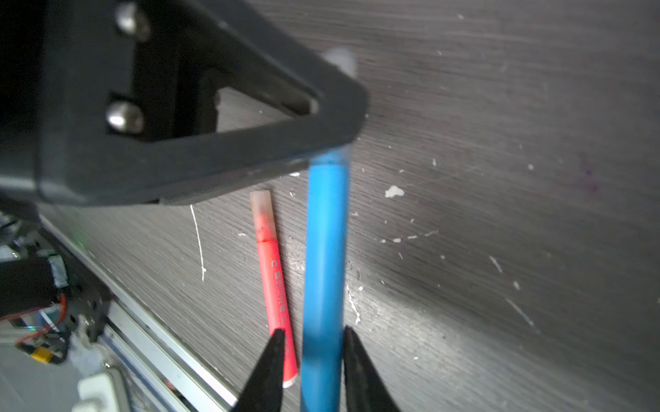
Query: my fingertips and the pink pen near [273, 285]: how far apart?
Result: roughly 7.7 centimetres
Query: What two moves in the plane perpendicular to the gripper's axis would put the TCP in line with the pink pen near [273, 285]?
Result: left by 2.9 centimetres / down by 3.3 centimetres
